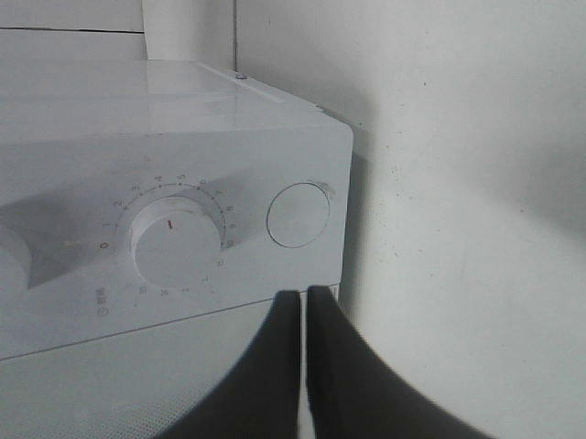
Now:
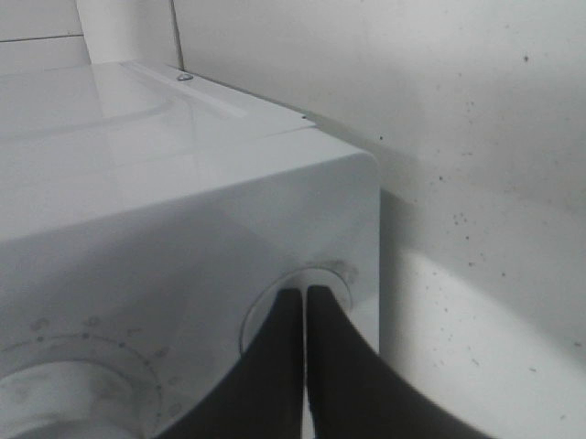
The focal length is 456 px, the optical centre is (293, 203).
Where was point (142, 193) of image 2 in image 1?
[231, 127]
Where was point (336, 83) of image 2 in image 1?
[340, 90]
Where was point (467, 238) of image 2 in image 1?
[395, 179]
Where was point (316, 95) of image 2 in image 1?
[327, 97]
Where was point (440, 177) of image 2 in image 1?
[387, 146]
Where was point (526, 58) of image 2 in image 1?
[425, 84]
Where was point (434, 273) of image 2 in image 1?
[379, 202]
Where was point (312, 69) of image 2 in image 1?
[327, 80]
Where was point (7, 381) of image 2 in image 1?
[164, 200]
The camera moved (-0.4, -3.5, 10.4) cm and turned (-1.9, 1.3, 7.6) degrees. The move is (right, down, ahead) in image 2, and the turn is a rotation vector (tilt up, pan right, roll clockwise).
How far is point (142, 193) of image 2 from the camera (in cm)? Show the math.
In image 1: (231, 127)
Lens distortion: small
Corrected for the turn = (231, 127) rotated by (1.9, -1.3, -7.6) degrees = (209, 121)
Parallax in y = 121 - 193 = -72 px
Pixels from centre = 121 - 203 = -82 px
Depth = (focal length * move down - pixels from centre * move ahead) / parallax = (456 * (-3.5) - (-82) * 10.4) / (-72) = (-1596 - (-852.8)) / (-72) = -743.2 / (-72) = 10.3 cm
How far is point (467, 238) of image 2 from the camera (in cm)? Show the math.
In image 1: (395, 179)
Lens distortion: small
Corrected for the turn = (395, 179) rotated by (1.9, -1.3, -7.6) degrees = (379, 151)
Parallax in x = 379 - 467 = -88 px
Pixels from centre = 379 - 293 = 86 px
Depth = (focal length * move right - pixels from centre * move ahead) / parallax = (456 * (-0.4) - 86 * 10.4) / (-88) = (-182.4 - 894.4) / (-88) = -1076.8 / (-88) = 12.2 cm
